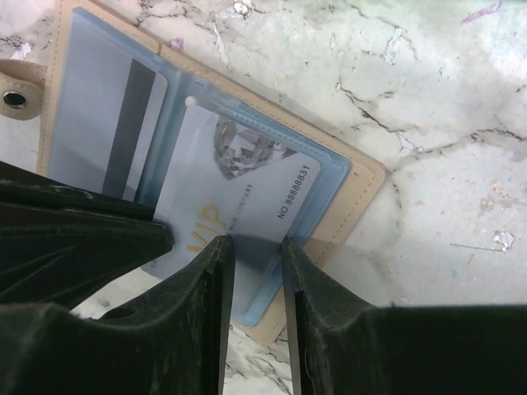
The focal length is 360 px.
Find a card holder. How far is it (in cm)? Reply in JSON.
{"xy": [161, 137], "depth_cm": 15.4}
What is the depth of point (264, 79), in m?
0.14
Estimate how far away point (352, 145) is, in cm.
13.7
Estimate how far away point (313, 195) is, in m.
0.14
